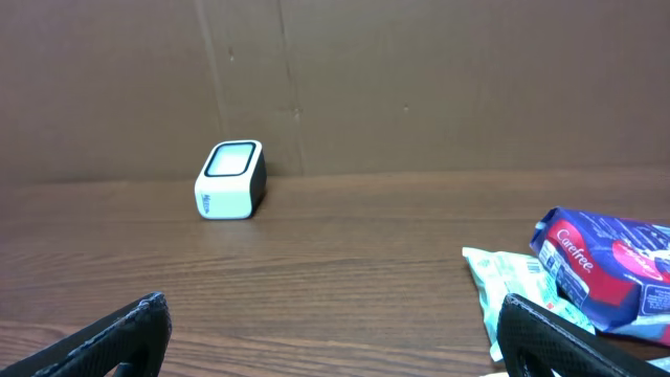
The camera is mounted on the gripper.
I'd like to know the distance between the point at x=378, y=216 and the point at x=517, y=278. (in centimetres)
20.8 cm

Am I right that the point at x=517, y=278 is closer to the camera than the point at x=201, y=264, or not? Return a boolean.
true

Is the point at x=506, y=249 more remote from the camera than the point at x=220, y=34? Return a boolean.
false

